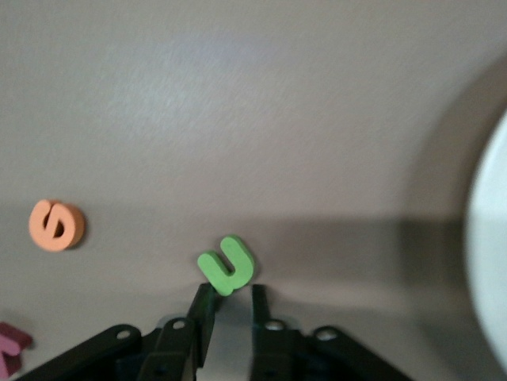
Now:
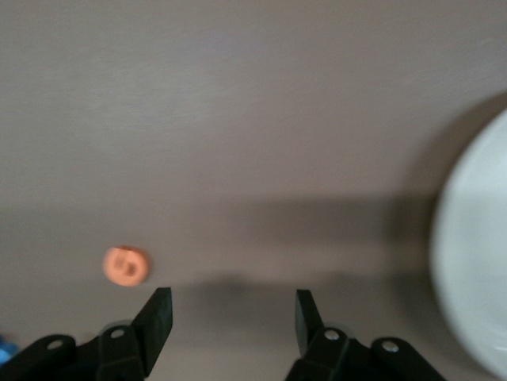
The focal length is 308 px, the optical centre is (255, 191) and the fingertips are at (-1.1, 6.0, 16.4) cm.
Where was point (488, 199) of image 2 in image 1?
out of view
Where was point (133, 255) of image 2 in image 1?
[62, 211]
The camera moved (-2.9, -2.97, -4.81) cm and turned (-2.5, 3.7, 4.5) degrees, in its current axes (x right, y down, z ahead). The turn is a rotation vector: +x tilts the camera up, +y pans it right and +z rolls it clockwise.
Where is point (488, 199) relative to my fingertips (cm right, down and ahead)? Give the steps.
Same point in image 1: out of view, so can't triangulate
Depth by eye ≈ 19.0 cm
Right of the camera ≈ 14.6 cm
Down from the camera ≈ 0.5 cm
From the fingertips = (right, down, depth) − fingertips = (14.6, 0.5, 19.0) − (-1.1, 6.0, 16.4) = (15.7, -5.5, 2.6) cm
Between the fingers? no
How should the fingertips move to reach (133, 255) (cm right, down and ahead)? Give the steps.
Same point in image 1: (62, 211)
Lens distortion: small
Without the rotation = (62, 211) rotated by (2.5, -3.7, -4.5) degrees = (36, 215)
Shift in x = 36 − 133 = -97 px
Pixels from centre = 36 − 255 = -219 px
Depth = (focal length × move right − pixels from centre × move ahead) / shift = (308 × (-2.9) − (-219) × (-4.81)) / (-97) = (-893.2 − 1053.39) / (-97) = -1946.59 / (-97) = 20.1 cm
Right of the camera = (x − centre x) × depth / focal length = (133 − 255) × 20.1 / 308 = -8.0 cm
Down from the camera = (y − centre y) × depth / focal length = (255 − 191) × 20.1 / 308 = 4.2 cm
From the fingertips = (right, down, depth) − fingertips = (-8.0, 4.2, 20.1) − (-1.1, 6.0, 16.4) = (-6.9, -1.8, 3.7) cm
Between the fingers? no
